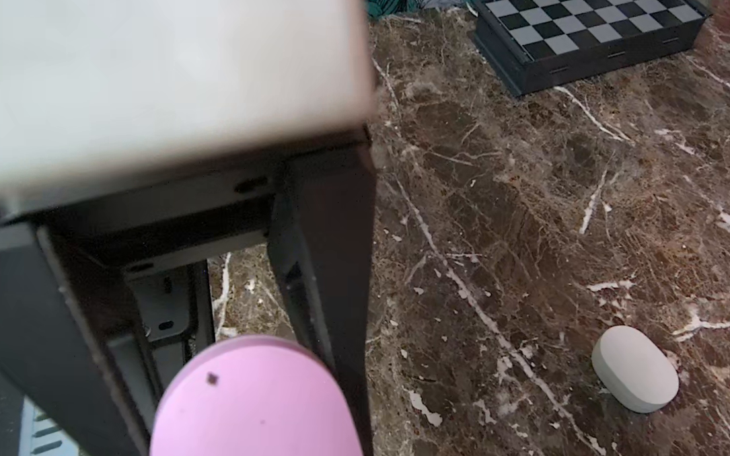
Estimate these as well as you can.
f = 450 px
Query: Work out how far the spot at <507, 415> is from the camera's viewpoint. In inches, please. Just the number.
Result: 11.8
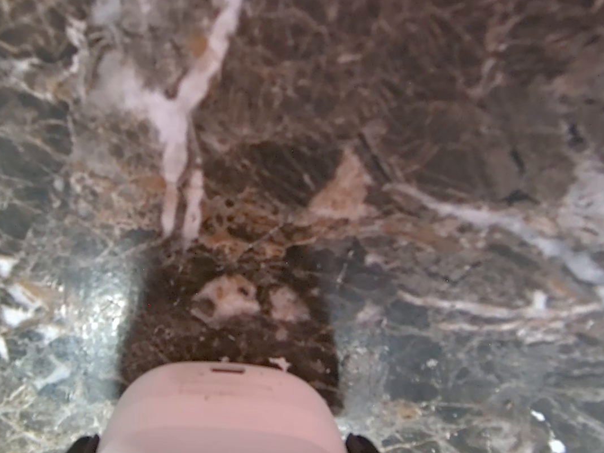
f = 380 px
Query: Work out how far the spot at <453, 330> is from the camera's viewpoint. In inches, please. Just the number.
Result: 4.1
